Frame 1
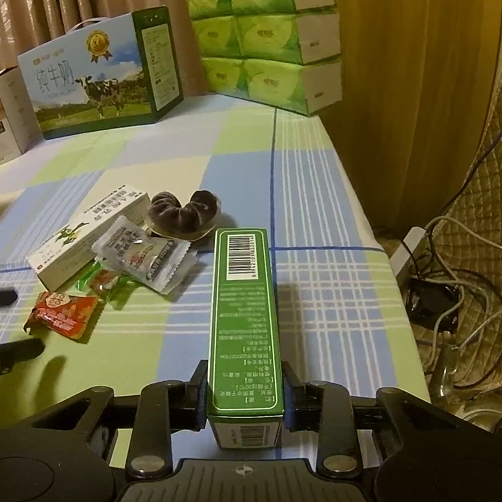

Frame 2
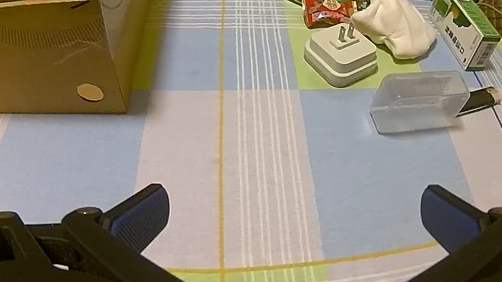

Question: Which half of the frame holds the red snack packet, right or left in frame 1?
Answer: left

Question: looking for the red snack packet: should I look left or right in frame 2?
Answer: right

